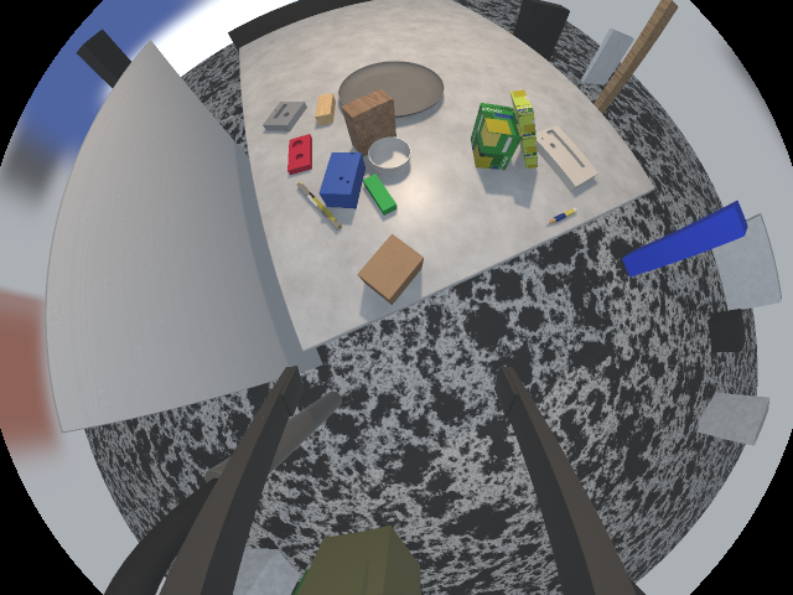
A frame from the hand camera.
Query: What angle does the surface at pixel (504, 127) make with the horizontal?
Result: 1°
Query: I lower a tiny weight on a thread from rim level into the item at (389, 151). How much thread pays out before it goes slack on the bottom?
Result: 3 cm
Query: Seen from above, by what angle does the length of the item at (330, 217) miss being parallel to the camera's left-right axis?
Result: 48°
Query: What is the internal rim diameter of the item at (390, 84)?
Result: 23 cm
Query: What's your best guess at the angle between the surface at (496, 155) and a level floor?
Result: 90°
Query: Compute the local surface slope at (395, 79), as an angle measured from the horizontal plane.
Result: 0°
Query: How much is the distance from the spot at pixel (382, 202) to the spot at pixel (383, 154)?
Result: 12 cm
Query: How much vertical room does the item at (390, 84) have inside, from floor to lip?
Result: 2 cm
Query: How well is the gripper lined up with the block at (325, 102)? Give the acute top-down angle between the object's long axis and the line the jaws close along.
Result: 86°
